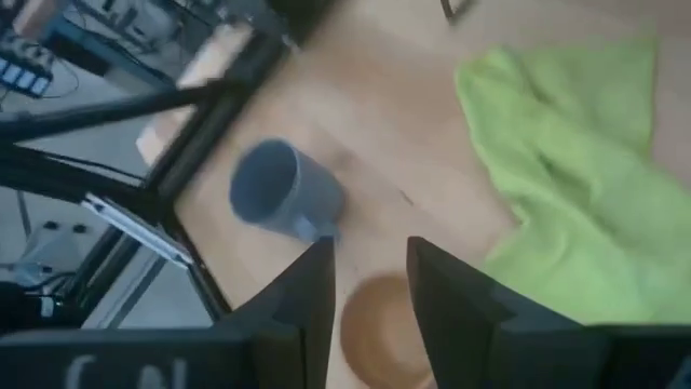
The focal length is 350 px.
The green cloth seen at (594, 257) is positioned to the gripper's right.
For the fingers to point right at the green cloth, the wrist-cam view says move down.
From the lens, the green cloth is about 24.4 cm away.
